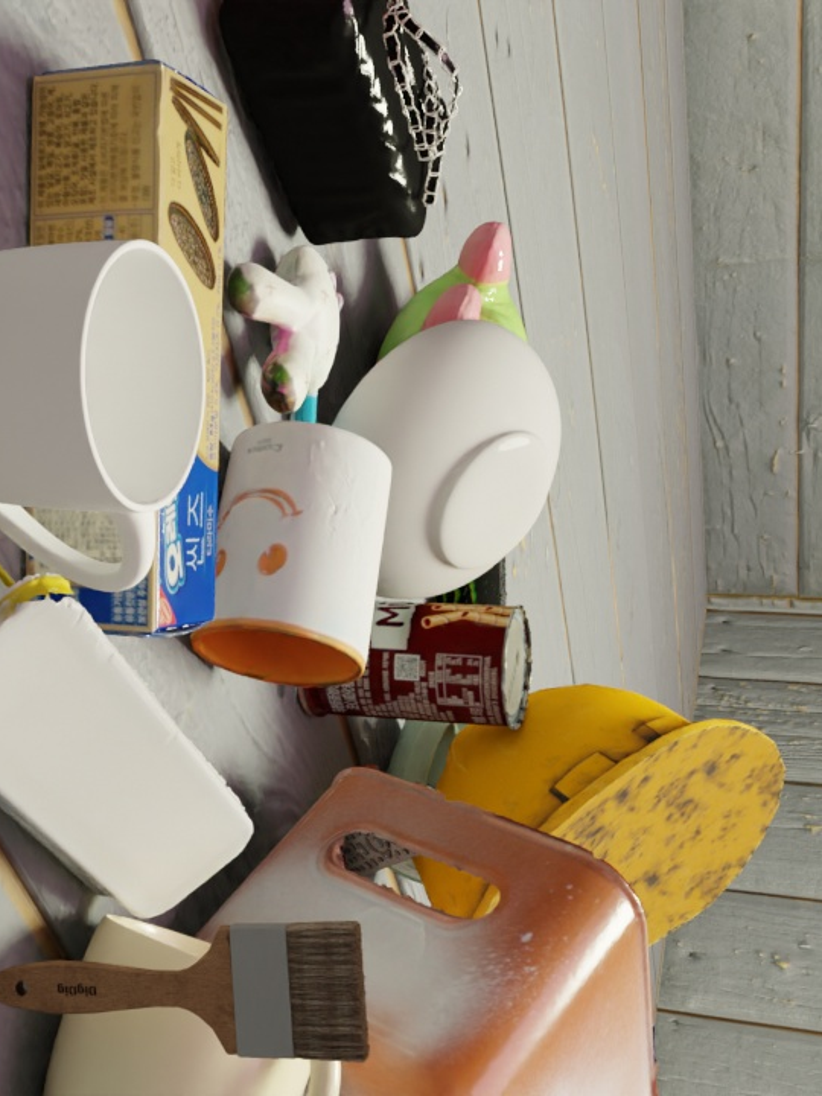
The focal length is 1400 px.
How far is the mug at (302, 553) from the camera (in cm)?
66.5
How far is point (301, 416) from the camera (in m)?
0.76
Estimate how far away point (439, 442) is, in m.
0.78
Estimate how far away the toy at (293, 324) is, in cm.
72.2
